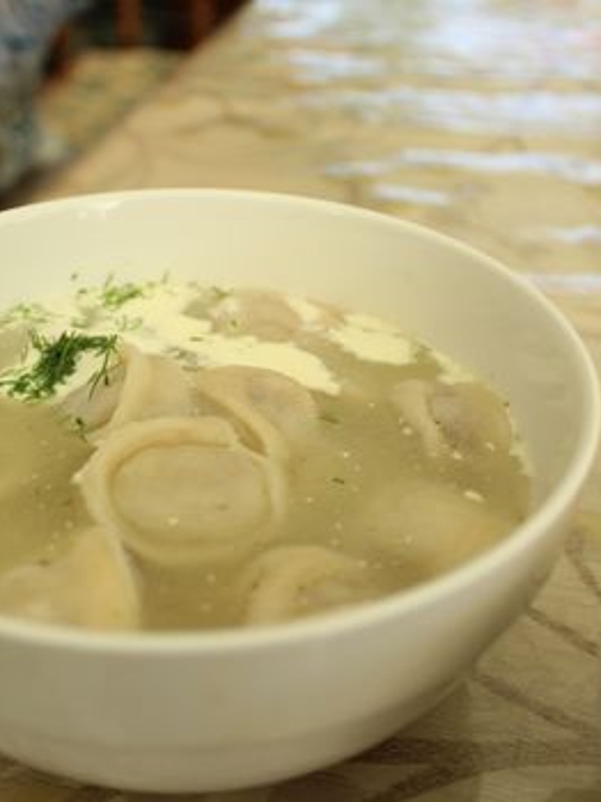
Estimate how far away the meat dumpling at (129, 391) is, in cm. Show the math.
Edge pixels: (63, 408), (190, 373)
Physical span ≈ 3.2 cm
Span in pixels = √((190 - 63)² + (408 - 373)²) = 132 px
Focal length ≈ 1030 px
Distance from the camera = focal length · physical span / span in pixels = 1030 · 3.2 / 132 = 25.0 cm
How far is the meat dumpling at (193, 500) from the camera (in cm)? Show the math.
Edge pixels: (74, 480), (286, 480)
Physical span ≈ 4.5 cm
Span in pixels = 286 - 74 = 212 px
Distance from the camera = focal length · physical span / span in pixels = 1030 · 4.5 / 212 = 21.9 cm
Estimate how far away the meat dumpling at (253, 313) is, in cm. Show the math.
Edge pixels: (216, 307), (302, 324)
Physical span ≈ 2.5 cm
Span in pixels = √((302 - 216)² + (324 - 307)²) = 88 px
Distance from the camera = focal length · physical span / span in pixels = 1030 · 2.5 / 88 = 29.3 cm
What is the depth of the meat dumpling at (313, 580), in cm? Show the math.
Edge pixels: (246, 592), (367, 567)
Physical span ≈ 2.3 cm
Span in pixels = √((367 - 246)² + (592 - 567)²) = 124 px
Distance from the camera = focal length · physical span / span in pixels = 1030 · 2.3 / 124 = 19.1 cm
